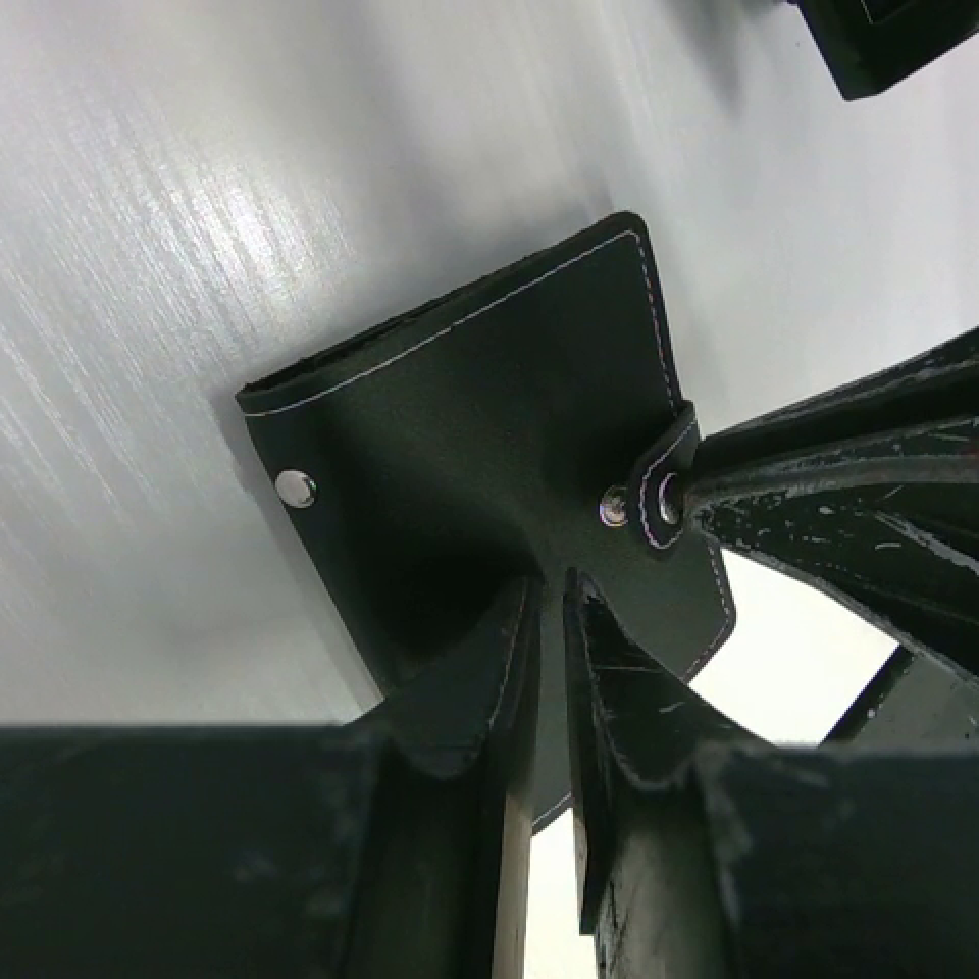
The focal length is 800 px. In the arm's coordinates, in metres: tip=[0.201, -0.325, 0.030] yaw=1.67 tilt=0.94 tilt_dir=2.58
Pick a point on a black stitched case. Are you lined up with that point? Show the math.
Black stitched case: at (459, 437)
Where the gripper would land if it went straight down: (493, 572)
Error right in the picture ≈ -0.018 m
Error up in the picture ≈ 0.031 m
Picture right, in the arm's axes = (cos(yaw), sin(yaw)) = (cos(1.67), sin(1.67)) = (-0.099, 0.995)
Picture up, in the arm's axes = (-sin(yaw), cos(yaw)) = (-0.995, -0.099)
Move = error right · picture right + error up · picture up = -0.018 · (-0.099, 0.995) + 0.031 · (-0.995, -0.099) = (-0.029, -0.021) m
New position = tip + move = (0.201, -0.325) + (-0.029, -0.021) = (0.172, -0.346) m
Length of the move = √((-0.029)² + (-0.021)²) = 0.036 m
Lined up (within 0.02 m)? 0.036 ≥ 0.02, so no
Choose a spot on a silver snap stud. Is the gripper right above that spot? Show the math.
Silver snap stud: at (296, 488)
Where the gripper would land if it went straight down: (493, 572)
Error right in the picture ≈ -0.045 m
Error up in the picture ≈ 0.025 m
Picture right, in the arm's axes = (cos(yaw), sin(yaw)) = (cos(1.67), sin(1.67)) = (-0.099, 0.995)
Picture up, in the arm's axes = (-sin(yaw), cos(yaw)) = (-0.995, -0.099)
Move = error right · picture right + error up · picture up = -0.045 · (-0.099, 0.995) + 0.025 · (-0.995, -0.099) = (-0.020, -0.047) m
New position = tip + move = (0.201, -0.325) + (-0.020, -0.047) = (0.181, -0.372) m
Length of the move = √((-0.020)² + (-0.047)²) = 0.051 m
Lined up (within 0.02 m)? 0.051 ≥ 0.02, so no
